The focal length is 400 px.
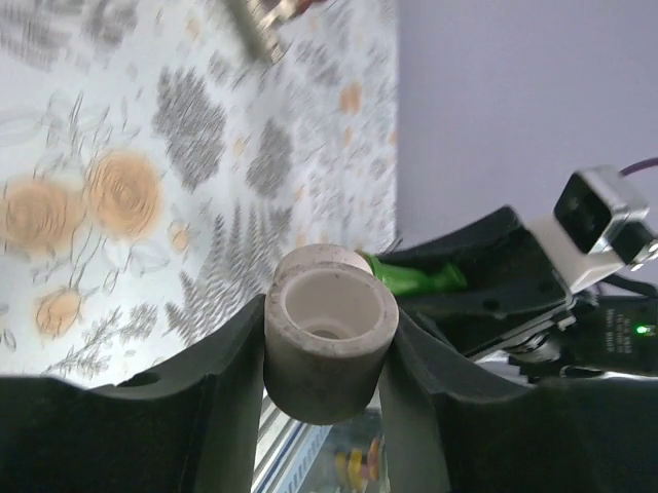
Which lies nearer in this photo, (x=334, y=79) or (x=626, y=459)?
(x=626, y=459)

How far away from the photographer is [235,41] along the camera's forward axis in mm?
249

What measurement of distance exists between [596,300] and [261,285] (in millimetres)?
245

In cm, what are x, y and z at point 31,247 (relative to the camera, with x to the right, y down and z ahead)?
(-10.9, -0.2, 14.3)

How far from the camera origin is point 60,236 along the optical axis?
0.503ft

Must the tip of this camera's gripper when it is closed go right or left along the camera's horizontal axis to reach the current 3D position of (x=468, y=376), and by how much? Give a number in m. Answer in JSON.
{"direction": "right", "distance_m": 0.030}

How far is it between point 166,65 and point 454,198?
65.1 centimetres

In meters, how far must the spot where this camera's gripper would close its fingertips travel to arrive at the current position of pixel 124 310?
0.100

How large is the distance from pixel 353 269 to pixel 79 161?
12.1 centimetres

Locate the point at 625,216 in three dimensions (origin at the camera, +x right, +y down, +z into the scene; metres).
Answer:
(0.164, -0.020, 0.220)

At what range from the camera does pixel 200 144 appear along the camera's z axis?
0.226m

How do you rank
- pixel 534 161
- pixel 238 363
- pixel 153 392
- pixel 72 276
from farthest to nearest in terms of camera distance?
pixel 534 161 → pixel 72 276 → pixel 238 363 → pixel 153 392

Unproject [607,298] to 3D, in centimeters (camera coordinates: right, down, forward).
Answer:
(19.8, 3.3, 28.3)

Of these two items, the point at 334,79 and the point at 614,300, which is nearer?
the point at 614,300

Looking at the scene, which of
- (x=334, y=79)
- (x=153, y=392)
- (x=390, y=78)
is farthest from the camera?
(x=390, y=78)

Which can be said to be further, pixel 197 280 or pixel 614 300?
pixel 614 300

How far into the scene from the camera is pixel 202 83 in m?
0.222

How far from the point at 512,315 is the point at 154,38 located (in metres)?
0.240

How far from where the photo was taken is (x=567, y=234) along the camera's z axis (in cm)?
25.7

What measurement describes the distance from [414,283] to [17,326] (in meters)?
0.192

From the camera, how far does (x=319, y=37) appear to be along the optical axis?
1.200ft

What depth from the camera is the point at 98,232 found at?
0.169 metres

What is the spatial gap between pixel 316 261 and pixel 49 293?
4.14 inches

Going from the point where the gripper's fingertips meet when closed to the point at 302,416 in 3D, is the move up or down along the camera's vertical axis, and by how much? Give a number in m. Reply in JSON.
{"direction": "down", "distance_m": 0.030}

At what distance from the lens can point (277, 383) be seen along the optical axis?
11.4 cm

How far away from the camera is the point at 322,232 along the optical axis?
41.1 cm

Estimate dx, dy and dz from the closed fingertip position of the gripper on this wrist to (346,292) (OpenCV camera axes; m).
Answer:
(0.008, -0.007, -0.031)
